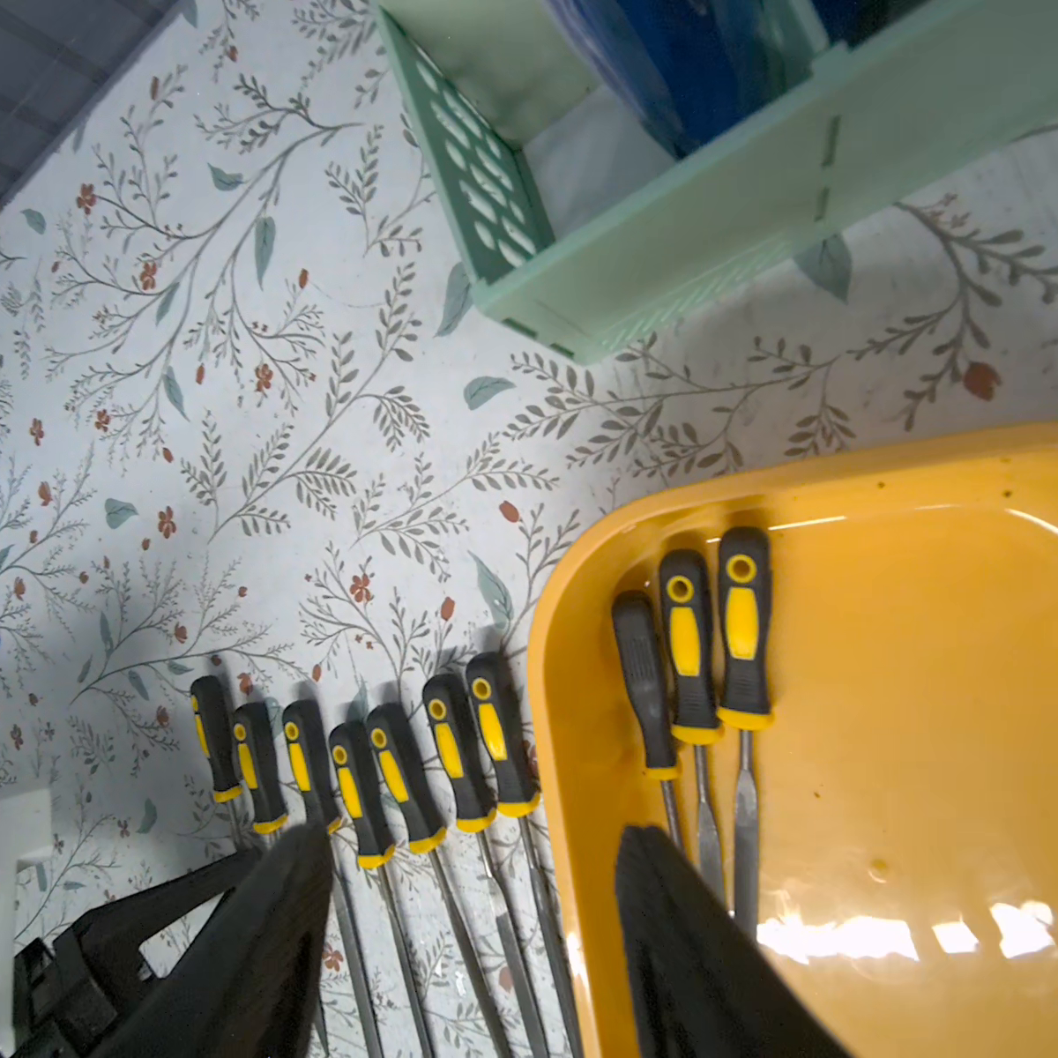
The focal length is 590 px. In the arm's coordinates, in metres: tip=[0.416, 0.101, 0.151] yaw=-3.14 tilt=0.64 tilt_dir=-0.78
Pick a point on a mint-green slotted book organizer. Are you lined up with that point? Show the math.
Mint-green slotted book organizer: at (907, 104)
Where the gripper would land, going straight down: (648, 667)
Gap right in the picture ≈ 0.063 m
Gap up in the picture ≈ 0.134 m
Picture right, in the arm's axes = (cos(yaw), sin(yaw)) = (cos(-3.14), sin(-3.14)) = (-1.000, -0.002)
Picture up, in the arm's axes = (-sin(yaw), cos(yaw)) = (0.002, -1.000)
Move = gap right × picture right + gap up × picture up = 0.063 × (-1.000, -0.002) + 0.134 × (0.002, -1.000) = (-0.063, -0.134) m
Target = tip + move = (0.416, 0.101) + (-0.063, -0.134) = (0.353, -0.033) m
Distance to move = √((-0.063)² + (-0.134)²) = 0.148 m
Lined up (within 0.02 m)? 0.148 ≥ 0.02, so no
